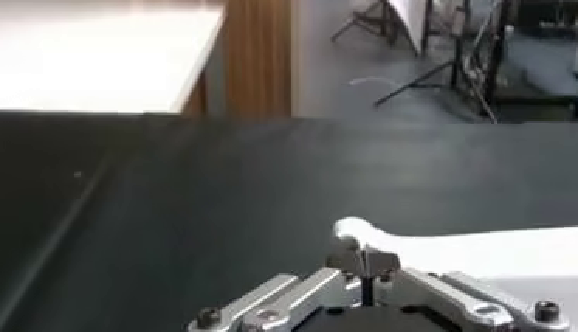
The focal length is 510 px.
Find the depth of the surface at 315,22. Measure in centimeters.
~363.7 cm.
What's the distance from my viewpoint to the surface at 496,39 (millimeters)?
~2104 mm.
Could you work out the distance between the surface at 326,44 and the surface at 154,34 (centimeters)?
~258.4 cm.
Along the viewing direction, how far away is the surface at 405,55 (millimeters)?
~3084 mm.
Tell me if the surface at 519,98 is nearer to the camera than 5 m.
Yes.
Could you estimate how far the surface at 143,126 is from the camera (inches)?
~19.7 in.
